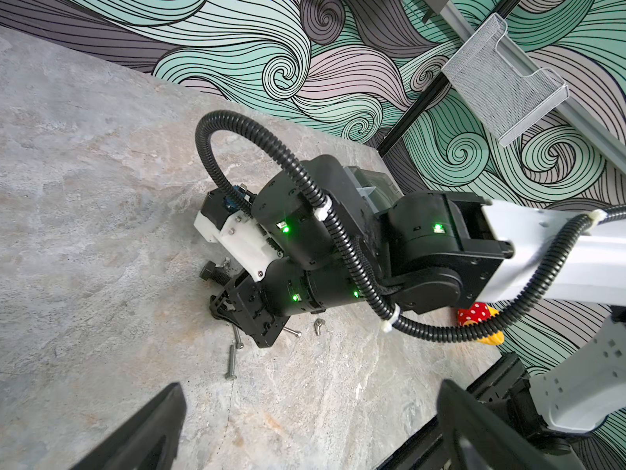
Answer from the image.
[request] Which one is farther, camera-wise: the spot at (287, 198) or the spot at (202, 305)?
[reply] spot at (202, 305)
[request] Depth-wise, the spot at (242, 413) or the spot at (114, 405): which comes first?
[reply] spot at (114, 405)
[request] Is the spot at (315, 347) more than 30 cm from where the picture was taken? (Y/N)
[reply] Y
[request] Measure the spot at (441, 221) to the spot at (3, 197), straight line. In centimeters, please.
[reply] 42.8
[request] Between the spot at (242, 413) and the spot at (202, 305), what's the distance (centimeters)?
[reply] 12.6
